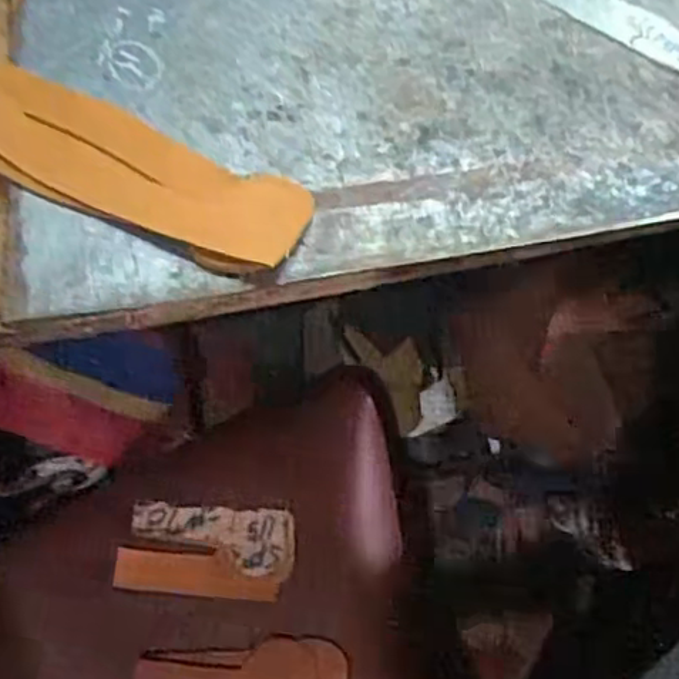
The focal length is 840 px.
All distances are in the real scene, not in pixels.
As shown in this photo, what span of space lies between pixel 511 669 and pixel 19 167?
103.9 cm

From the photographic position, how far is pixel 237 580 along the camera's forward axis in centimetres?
64.7

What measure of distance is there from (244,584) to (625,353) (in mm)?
574

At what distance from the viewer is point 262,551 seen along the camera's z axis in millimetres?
656

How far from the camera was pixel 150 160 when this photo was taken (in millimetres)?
488

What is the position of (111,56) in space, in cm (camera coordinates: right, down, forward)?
(-14.4, -17.9, 53.4)

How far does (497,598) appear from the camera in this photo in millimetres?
1278

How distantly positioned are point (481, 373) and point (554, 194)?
21.06 inches

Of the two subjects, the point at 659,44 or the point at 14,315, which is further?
the point at 659,44

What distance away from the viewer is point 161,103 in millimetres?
517

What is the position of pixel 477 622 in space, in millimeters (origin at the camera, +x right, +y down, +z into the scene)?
(207, 424, 1255)

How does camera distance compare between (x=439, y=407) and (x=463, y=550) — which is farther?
(x=463, y=550)

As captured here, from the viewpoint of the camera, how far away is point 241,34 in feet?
1.830

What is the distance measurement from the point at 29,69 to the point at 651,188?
0.382 meters

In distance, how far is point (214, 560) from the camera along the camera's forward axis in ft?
2.129

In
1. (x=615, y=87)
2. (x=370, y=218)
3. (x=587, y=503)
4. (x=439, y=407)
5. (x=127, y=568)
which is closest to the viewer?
(x=370, y=218)

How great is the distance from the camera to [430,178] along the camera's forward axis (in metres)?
0.495

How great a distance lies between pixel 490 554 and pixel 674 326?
0.491 m

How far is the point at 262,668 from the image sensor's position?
0.614 m

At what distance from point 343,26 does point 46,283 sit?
0.270 m

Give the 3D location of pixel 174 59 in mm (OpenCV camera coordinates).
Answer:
(-105, -179, 540)

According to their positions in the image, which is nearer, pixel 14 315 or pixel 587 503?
pixel 14 315

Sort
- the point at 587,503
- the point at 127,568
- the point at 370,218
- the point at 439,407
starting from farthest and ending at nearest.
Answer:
the point at 587,503
the point at 439,407
the point at 127,568
the point at 370,218
